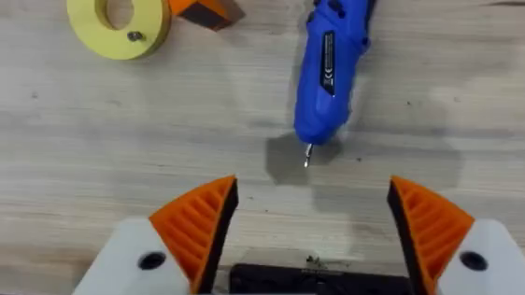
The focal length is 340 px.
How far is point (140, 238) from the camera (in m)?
0.127
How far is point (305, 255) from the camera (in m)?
0.383
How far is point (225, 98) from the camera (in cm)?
34.0
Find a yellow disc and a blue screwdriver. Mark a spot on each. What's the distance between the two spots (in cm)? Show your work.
Yellow disc: pixel (106, 40), depth ≈ 31.5 cm
Blue screwdriver: pixel (339, 17), depth ≈ 27.8 cm
Offset in the image plane ≈ 21.1 cm
Depth offset = 31.5 - 27.8 = 3.7 cm
Total distance = √(offset in the image plane² + depth offset²) = √(21.1² + 3.7²) = 21.4 cm
